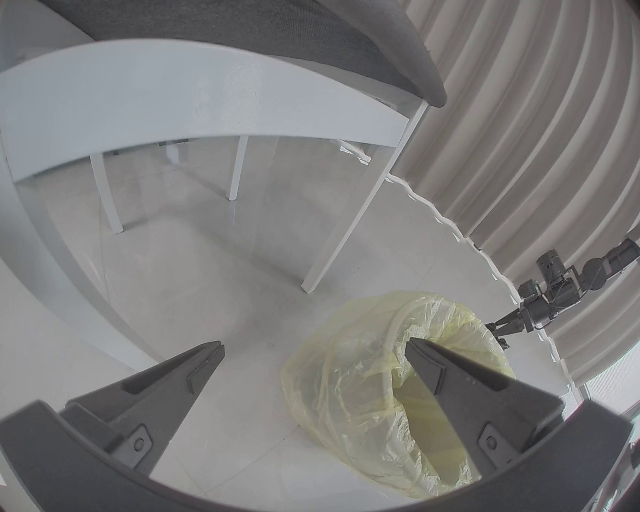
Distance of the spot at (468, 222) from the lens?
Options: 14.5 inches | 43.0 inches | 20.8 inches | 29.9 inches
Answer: 43.0 inches
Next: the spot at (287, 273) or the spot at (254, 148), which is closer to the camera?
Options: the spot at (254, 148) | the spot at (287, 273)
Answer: the spot at (287, 273)
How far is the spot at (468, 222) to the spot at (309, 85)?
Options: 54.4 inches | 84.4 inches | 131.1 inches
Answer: 54.4 inches
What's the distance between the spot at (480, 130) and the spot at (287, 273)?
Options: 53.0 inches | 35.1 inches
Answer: 53.0 inches
